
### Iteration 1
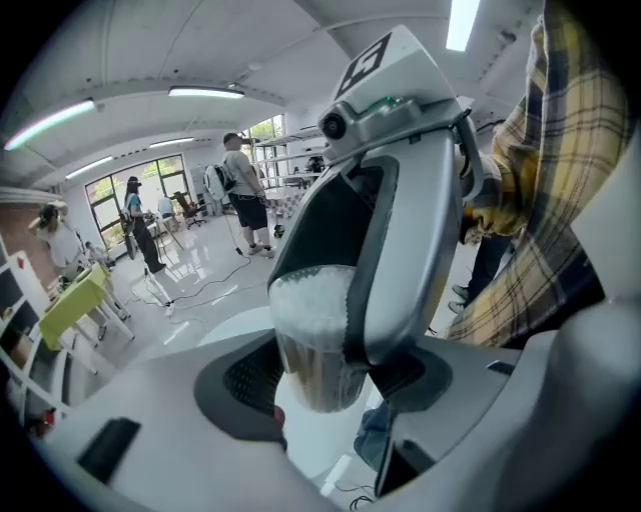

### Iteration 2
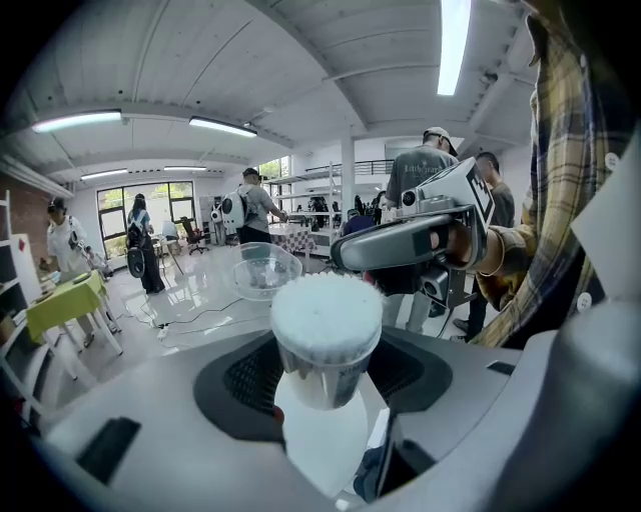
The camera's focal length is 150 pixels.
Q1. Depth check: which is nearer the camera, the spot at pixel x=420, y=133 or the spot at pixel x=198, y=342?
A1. the spot at pixel x=198, y=342

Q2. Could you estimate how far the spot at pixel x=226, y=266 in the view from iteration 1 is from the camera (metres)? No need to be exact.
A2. 1.9 m

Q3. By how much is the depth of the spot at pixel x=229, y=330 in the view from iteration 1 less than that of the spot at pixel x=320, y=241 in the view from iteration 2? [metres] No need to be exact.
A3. 3.4 m

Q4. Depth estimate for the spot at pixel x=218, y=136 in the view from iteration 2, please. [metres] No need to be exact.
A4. 2.4 m

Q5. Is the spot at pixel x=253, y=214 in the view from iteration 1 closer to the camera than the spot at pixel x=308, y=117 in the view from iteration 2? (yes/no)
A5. yes

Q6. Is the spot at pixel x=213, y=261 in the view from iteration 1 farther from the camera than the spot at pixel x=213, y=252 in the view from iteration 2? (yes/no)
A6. no

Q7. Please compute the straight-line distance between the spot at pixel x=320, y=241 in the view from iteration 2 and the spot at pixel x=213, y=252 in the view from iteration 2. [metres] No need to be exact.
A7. 3.2 m

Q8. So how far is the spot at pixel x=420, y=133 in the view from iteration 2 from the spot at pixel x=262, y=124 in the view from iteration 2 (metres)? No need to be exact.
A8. 3.0 m

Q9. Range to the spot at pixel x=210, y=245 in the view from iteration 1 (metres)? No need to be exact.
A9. 2.6 m

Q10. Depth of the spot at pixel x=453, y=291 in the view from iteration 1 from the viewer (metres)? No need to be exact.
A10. 1.3 m

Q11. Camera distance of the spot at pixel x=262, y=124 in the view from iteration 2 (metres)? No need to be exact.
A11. 2.3 m

